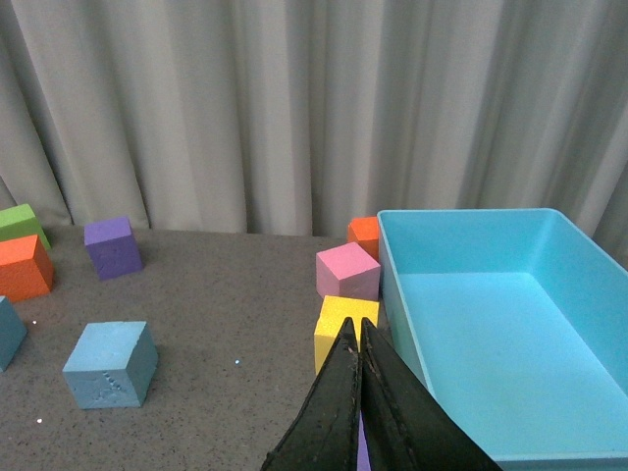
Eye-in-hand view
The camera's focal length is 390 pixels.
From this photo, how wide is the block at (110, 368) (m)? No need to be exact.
approx. 0.09 m

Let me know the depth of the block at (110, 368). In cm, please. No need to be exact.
approx. 35 cm

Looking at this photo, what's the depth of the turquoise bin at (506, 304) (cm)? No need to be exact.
approx. 51 cm

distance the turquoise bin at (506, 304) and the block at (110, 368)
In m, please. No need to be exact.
approx. 0.46 m

